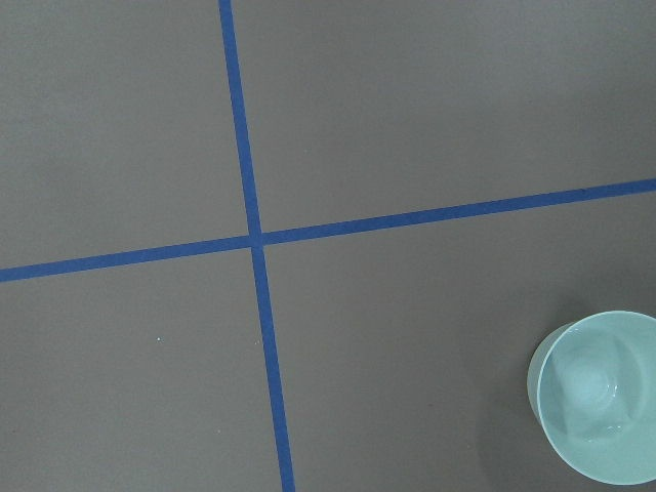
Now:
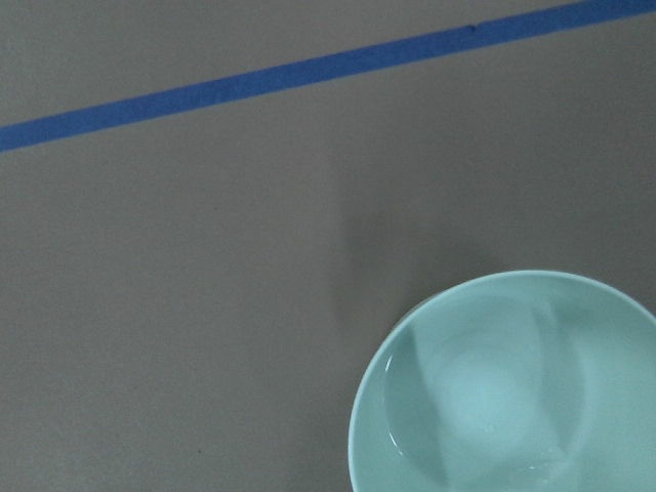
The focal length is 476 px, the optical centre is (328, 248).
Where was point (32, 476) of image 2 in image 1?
[333, 415]
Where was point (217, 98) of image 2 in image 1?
[451, 216]
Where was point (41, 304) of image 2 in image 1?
[349, 318]
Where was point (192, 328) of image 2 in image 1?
[429, 336]
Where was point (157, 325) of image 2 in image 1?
[411, 333]
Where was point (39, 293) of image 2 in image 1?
[349, 311]
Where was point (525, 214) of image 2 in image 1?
[609, 286]
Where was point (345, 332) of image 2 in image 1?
[512, 344]
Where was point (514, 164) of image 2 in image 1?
[603, 259]
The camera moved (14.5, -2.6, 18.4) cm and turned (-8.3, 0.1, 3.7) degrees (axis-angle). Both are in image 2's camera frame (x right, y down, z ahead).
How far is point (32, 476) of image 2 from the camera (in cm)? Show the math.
In image 1: (333, 415)
Lens distortion: small
With the camera's turn undone = (333, 415) rotated by (8.3, -0.1, -3.7) degrees = (340, 340)
Parallax in x = 340 − 32 = 308 px
Pixels from centre = 340 − 328 = 12 px
Depth = (focal length × move right − pixels from centre × move ahead) / parallax = (476 × 14.5 − 12 × 18.4) / 308 = (6902 − 220.8) / 308 = 6681.2 / 308 = 21.7 cm
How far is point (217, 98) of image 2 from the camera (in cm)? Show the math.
In image 1: (451, 216)
Lens distortion: small
With the camera's turn undone = (451, 216) rotated by (8.3, -0.1, -3.7) degrees = (448, 138)
Parallax in x = 448 − 217 = 231 px
Pixels from centre = 448 − 328 = 120 px
Depth = (focal length × move right − pixels from centre × move ahead) / parallax = (476 × 14.5 − 120 × 18.4) / 231 = (6902 − 2208) / 231 = 4694 / 231 = 20.3 cm
